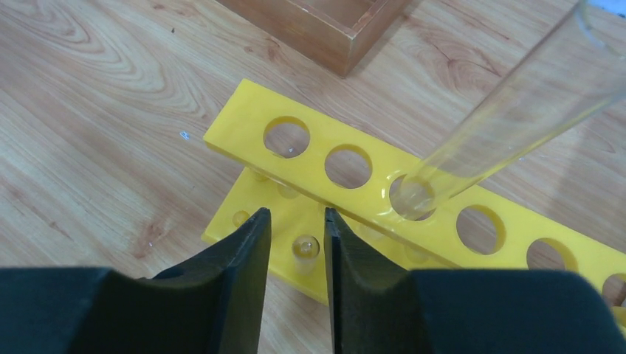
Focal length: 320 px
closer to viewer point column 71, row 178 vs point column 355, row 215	Point column 355, row 215
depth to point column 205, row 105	25 centimeters
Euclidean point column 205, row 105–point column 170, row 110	3 centimeters
